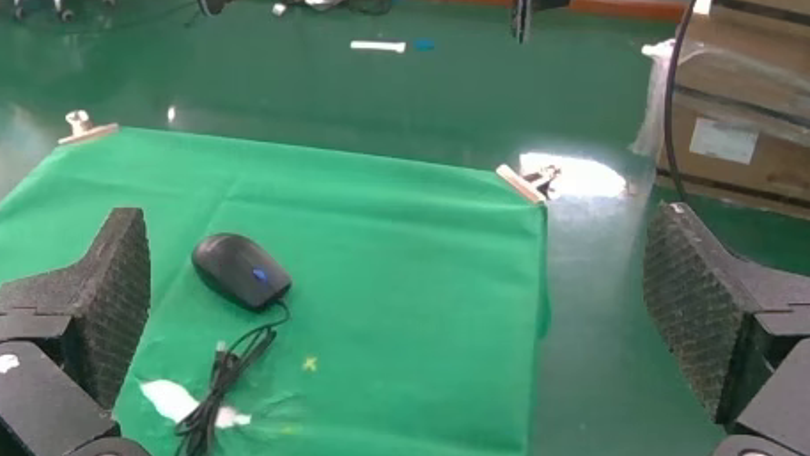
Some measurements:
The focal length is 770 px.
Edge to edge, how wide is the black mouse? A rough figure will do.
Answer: 6cm
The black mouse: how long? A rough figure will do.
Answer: 9cm
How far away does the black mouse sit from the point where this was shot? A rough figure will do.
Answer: 72cm
